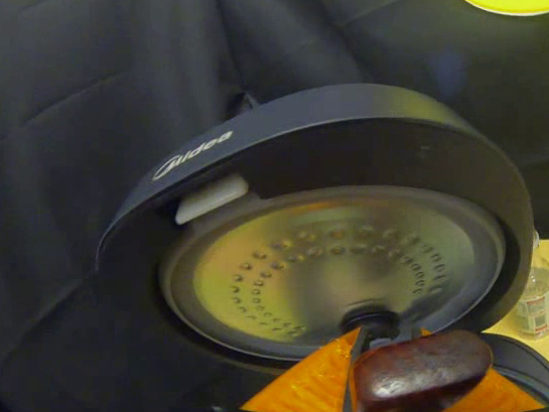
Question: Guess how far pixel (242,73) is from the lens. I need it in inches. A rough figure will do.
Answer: 32 in.

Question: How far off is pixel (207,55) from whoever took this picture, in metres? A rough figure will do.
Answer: 0.83 m.

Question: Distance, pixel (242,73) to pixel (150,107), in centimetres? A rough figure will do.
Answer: 31 cm.

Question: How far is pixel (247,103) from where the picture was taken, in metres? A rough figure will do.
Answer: 0.83 m.

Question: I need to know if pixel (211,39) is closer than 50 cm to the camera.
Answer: No.

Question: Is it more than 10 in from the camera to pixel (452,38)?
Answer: Yes.

